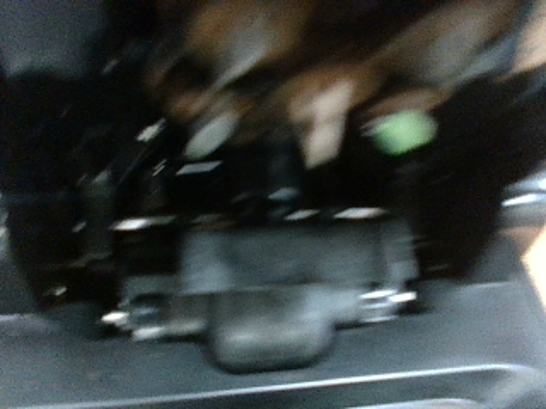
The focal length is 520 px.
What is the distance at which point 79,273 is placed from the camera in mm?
106

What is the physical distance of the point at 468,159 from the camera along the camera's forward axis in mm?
100

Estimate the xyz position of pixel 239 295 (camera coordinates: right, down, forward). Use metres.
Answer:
(-0.008, 0.016, 0.094)

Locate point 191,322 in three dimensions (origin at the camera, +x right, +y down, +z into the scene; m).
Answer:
(-0.016, 0.022, 0.096)

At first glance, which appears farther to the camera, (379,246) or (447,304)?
(447,304)

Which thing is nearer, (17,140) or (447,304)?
(17,140)

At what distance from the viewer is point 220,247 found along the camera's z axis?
0.232ft

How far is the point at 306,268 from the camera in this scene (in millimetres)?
72

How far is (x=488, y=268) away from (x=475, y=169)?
2.2cm

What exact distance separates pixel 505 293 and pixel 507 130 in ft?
0.127

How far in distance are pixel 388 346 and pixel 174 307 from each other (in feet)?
0.134

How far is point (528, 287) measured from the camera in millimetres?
111

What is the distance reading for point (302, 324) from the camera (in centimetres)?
9.5

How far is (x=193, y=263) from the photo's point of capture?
0.227 feet

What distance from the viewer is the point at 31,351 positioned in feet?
0.302

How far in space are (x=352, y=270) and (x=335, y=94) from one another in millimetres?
28

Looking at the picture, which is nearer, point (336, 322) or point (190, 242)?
point (190, 242)

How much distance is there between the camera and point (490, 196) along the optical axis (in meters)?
0.098

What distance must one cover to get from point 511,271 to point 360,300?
0.033 metres

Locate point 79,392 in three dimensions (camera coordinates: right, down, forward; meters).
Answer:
(-0.034, 0.032, 0.089)

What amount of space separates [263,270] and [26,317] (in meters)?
0.052
